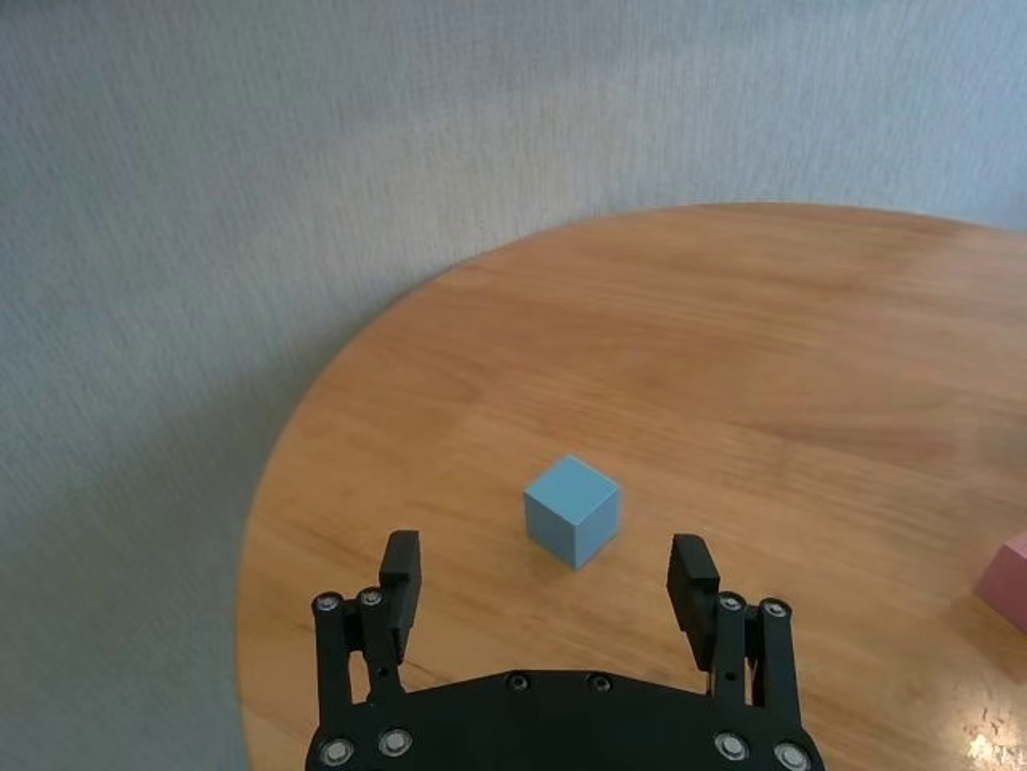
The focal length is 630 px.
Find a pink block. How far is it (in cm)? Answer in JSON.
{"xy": [1003, 582], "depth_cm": 23.5}
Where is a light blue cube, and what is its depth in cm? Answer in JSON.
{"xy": [572, 505], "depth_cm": 26.1}
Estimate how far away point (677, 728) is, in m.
0.106
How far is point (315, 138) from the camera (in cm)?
40.0
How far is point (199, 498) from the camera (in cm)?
47.7
